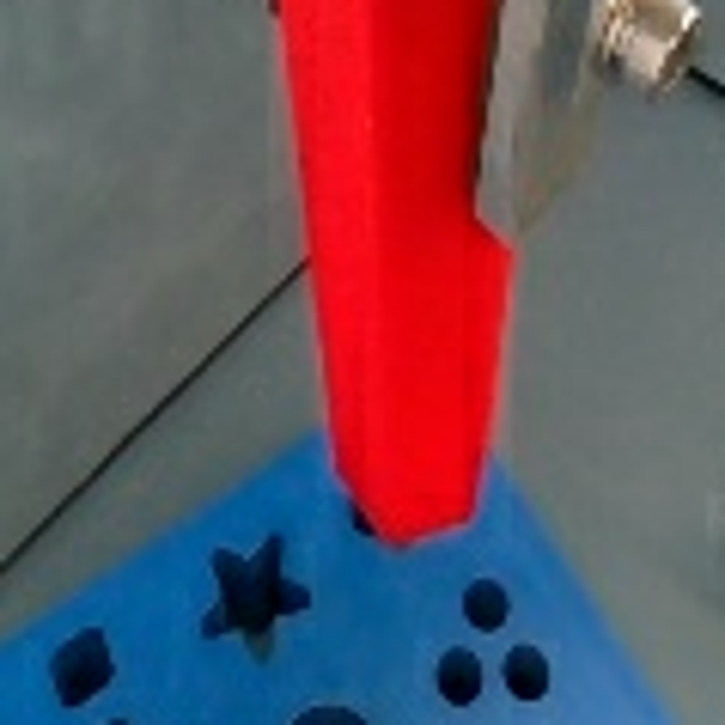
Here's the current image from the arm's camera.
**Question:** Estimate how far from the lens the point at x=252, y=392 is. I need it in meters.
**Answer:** It's 0.519 meters away.

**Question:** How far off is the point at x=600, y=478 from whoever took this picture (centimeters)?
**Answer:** Approximately 48.7 centimeters.

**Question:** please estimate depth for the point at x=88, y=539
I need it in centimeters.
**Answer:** Somewhere near 47.6 centimeters.

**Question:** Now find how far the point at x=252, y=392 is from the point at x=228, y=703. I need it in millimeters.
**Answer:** I get 165 millimeters.

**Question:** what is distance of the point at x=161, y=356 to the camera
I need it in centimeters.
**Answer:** Depth: 50.8 centimeters.

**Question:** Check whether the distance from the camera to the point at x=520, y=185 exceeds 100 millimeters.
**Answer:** Yes

